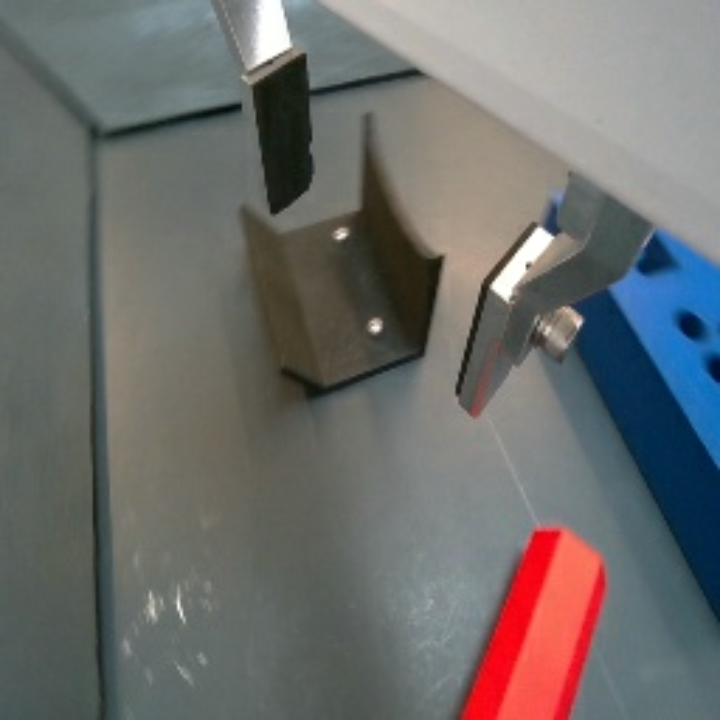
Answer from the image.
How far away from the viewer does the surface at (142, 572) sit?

247 mm

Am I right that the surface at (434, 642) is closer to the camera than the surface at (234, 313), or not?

yep

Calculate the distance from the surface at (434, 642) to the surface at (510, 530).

69 mm

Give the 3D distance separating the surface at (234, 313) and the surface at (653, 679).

308 mm

